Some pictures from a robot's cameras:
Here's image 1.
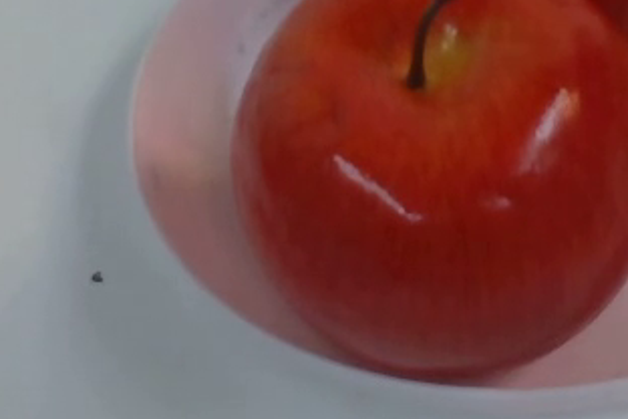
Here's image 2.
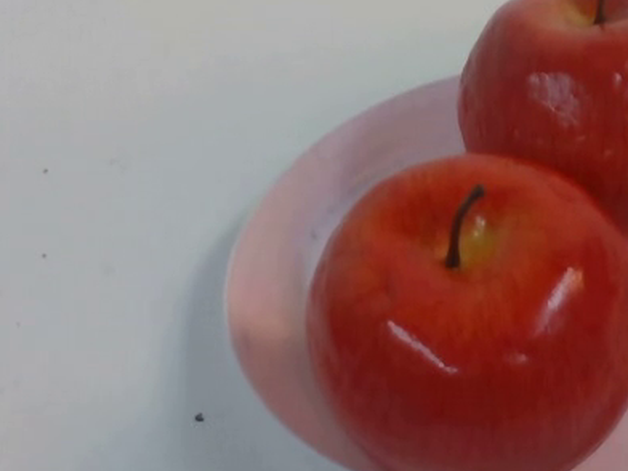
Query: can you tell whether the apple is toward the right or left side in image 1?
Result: right
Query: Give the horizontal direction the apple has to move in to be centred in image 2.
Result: left
